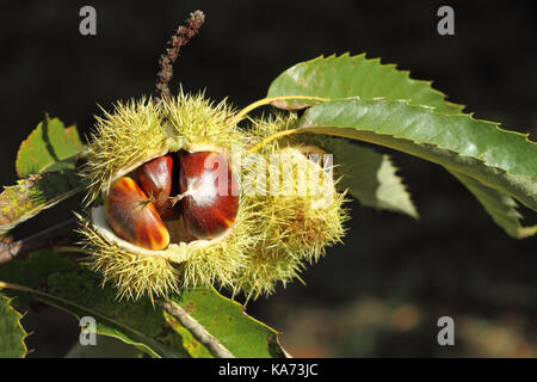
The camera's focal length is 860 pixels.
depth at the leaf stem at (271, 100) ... 306 millimeters.
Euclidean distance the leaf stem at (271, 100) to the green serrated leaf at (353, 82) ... 33 millimeters.
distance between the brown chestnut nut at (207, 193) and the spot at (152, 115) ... 31 millimeters.
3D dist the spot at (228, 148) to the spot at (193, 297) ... 53 millimeters.
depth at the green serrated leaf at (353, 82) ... 317 millimeters.
